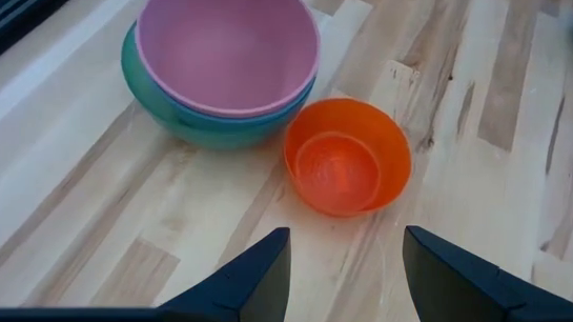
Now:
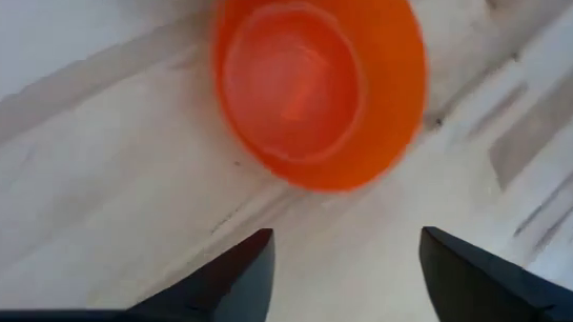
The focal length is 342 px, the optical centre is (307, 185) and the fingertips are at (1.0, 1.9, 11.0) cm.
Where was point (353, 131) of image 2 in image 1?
[381, 175]
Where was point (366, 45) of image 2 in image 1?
[360, 132]
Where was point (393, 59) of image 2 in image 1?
[377, 128]
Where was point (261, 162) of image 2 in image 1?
[344, 219]
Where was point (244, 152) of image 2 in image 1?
[333, 220]
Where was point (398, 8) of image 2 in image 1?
[364, 106]
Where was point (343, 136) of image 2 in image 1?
[377, 181]
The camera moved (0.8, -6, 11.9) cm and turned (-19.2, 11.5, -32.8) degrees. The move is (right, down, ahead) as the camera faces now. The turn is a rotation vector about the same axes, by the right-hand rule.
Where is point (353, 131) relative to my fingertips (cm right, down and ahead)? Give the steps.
In image 1: (381, 175)
Lens distortion: small
Without the rotation = (381, 175) rotated by (19.2, -11.5, 32.8) degrees = (342, 87)
Disparity in y = 87 - 131 = -44 px
Pixels from centre = 87 - 185 = -98 px
Depth = (focal length * move down - pixels from centre * move ahead) / disparity = (342 * (-6) - (-98) * 11.9) / (-44) = (-2052 - (-1166.2)) / (-44) = -885.8 / (-44) = 20.1 cm
Right of the camera = (x - centre x) * depth / focal length = (353 - 307) * 20.1 / 342 = 2.7 cm
Down from the camera = (y - centre y) * depth / focal length = (131 - 185) * 20.1 / 342 = -3.2 cm
From the fingertips = (right, down, depth) - fingertips = (2.7, -3.2, 20.1) - (1.0, 1.9, 11.0) = (1.7, -5.1, 9.1) cm
Between the fingers? no
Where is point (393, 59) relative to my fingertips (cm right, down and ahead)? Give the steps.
In image 1: (377, 128)
Lens distortion: small, but there's too little parallax to triangulate reliably
Estimated depth ~ 19.8 cm
Right of the camera = (x - centre x) * depth / focal length = (393 - 307) * 19.8 / 342 = 5.0 cm
Down from the camera = (y - centre y) * depth / focal length = (59 - 185) * 19.8 / 342 = -7.3 cm
From the fingertips = (right, down, depth) - fingertips = (5.0, -7.3, 19.8) - (1.0, 1.9, 11.0) = (4.0, -9.2, 8.8) cm
Between the fingers? no
